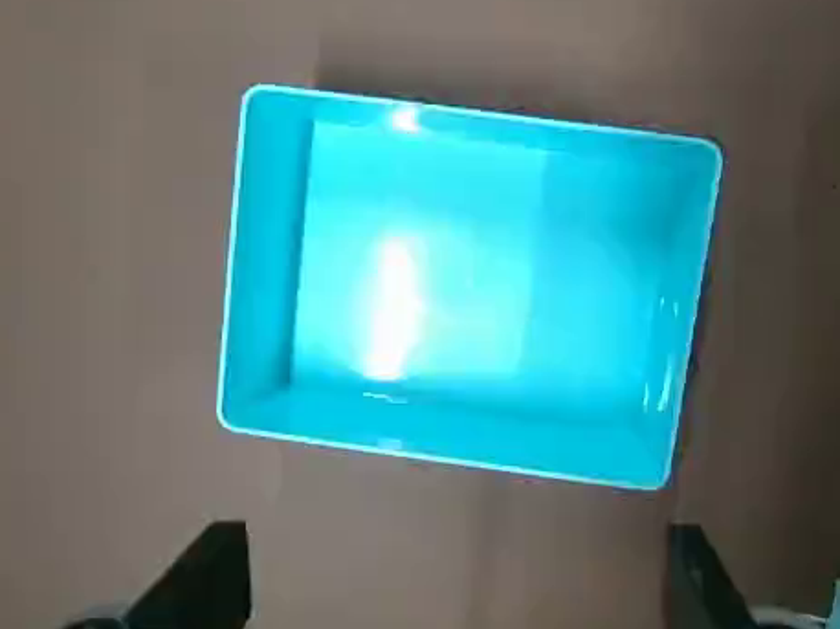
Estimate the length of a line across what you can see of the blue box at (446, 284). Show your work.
Actual span ≈ 32.5 cm
Opposite edges: (229, 256), (698, 317)
Span in pixels = √((698 - 229)² + (317 - 256)²) = 473 px
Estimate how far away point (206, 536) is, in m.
0.132
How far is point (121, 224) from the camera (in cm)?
58.6
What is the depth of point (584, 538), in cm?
60.1
